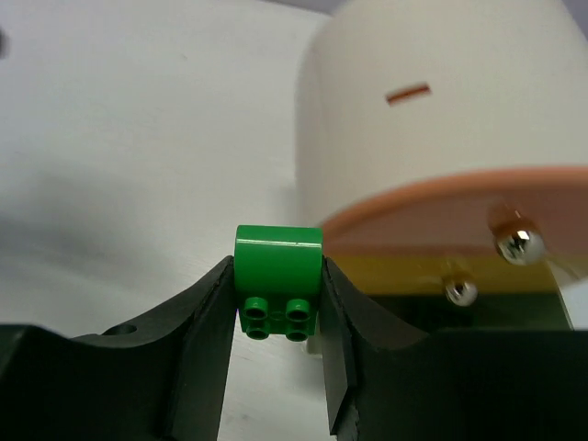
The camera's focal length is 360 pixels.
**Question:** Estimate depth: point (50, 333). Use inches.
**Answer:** About 1.5 inches from the camera.

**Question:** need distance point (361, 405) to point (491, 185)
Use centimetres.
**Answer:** Close to 13.5 centimetres.

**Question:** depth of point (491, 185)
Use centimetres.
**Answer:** Roughly 16.0 centimetres from the viewpoint.

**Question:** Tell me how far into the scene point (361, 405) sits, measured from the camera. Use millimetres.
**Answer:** Its depth is about 60 millimetres.

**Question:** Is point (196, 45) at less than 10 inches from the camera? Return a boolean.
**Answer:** false

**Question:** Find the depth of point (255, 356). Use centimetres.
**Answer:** The camera is 35.8 centimetres from point (255, 356).

